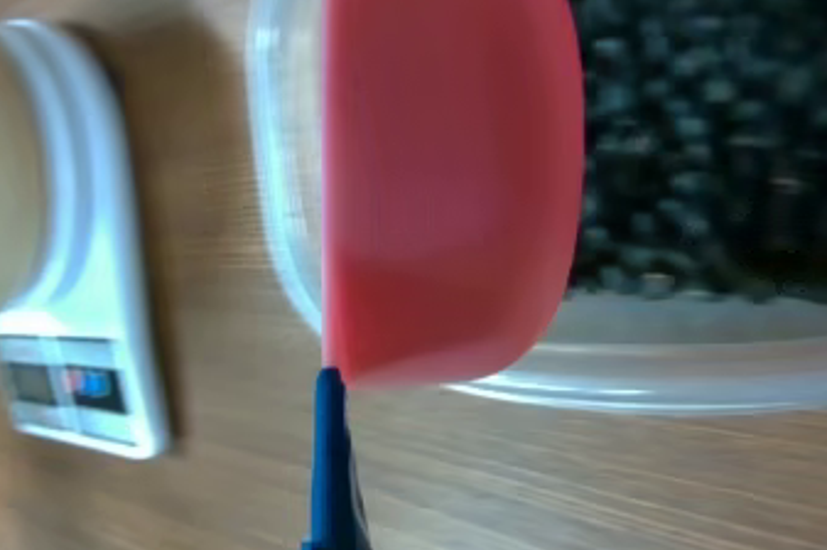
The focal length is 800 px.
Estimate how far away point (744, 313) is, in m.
0.169
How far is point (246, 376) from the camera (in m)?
0.347
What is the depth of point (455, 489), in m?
0.277
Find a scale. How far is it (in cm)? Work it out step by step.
Pixel: (69, 335)
Edge pixels: (25, 21), (87, 446)
Apparent size = sqrt((87 - 25)**2 + (446 - 21)**2) = 429 px
True size ~ 21.5 cm
Depth = focal length * true size / apparent size = 800 * 21.5 / 429 = 40.1 cm
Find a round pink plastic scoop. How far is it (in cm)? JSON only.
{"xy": [450, 42], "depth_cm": 11.5}
